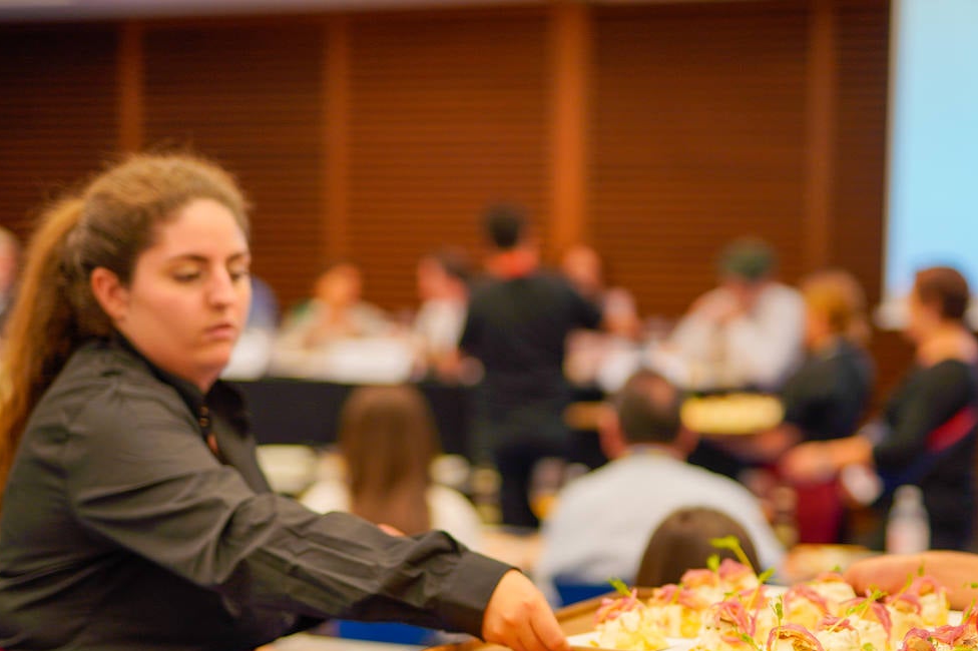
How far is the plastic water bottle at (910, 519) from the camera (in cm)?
611.3
